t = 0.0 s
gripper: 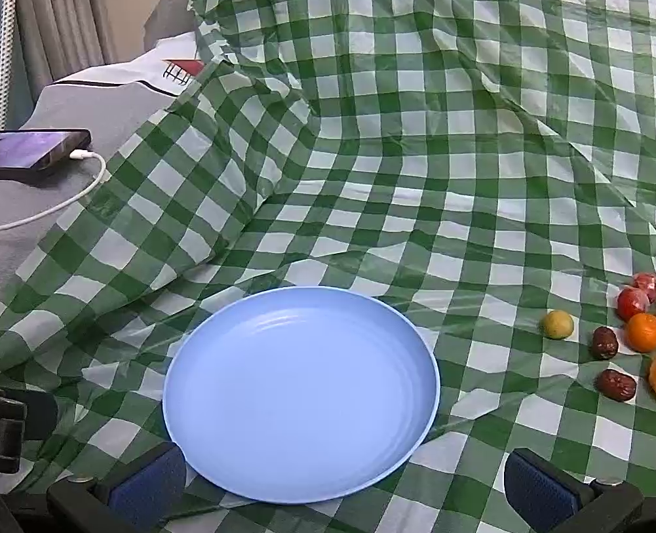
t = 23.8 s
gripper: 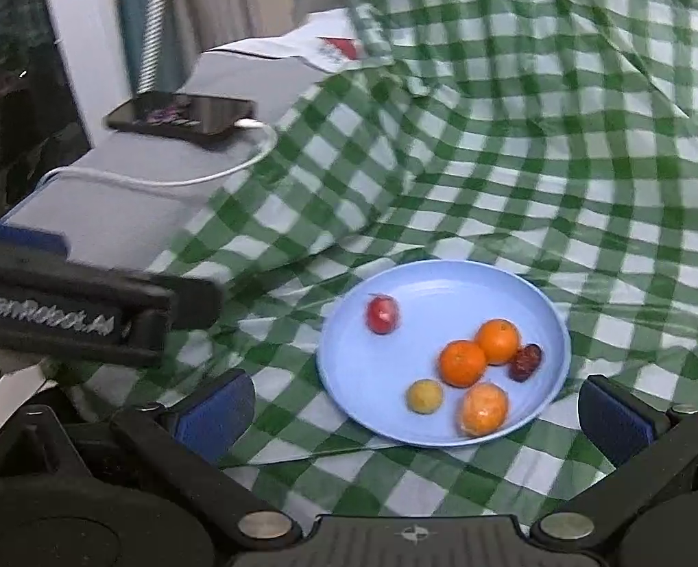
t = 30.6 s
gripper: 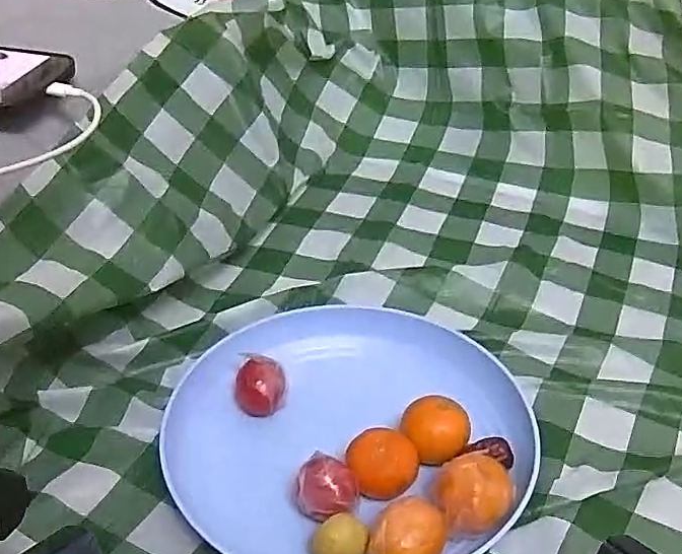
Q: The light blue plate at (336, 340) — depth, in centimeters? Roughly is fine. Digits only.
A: 46
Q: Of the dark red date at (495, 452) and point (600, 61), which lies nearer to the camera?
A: dark red date at (495, 452)
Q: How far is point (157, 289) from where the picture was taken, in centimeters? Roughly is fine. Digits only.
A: 45
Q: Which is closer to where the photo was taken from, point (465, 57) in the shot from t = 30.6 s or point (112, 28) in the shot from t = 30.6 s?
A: point (112, 28) in the shot from t = 30.6 s
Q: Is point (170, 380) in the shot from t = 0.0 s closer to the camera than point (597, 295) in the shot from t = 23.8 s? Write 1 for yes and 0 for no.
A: 1
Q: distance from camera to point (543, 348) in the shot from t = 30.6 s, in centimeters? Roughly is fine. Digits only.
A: 47
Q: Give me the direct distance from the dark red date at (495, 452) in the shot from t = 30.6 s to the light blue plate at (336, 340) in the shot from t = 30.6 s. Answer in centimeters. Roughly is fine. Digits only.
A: 13
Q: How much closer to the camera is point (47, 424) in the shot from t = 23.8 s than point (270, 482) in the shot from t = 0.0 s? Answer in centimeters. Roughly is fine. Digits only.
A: 22
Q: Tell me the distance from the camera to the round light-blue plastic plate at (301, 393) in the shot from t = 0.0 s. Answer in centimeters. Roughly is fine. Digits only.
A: 35
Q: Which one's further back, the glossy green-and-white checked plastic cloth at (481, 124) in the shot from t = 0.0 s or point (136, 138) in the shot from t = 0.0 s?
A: glossy green-and-white checked plastic cloth at (481, 124) in the shot from t = 0.0 s
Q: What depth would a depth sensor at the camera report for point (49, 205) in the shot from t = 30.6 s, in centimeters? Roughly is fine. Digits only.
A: 43
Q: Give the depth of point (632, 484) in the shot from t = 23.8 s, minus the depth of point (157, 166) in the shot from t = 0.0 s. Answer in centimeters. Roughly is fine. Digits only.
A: -41
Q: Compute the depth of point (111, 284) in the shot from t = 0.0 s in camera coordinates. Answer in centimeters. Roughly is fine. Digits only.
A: 37
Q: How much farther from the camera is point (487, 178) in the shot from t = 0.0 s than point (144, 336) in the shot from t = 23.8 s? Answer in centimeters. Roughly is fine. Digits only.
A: 42
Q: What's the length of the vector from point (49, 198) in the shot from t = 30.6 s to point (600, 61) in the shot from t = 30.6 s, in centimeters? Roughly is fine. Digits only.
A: 45
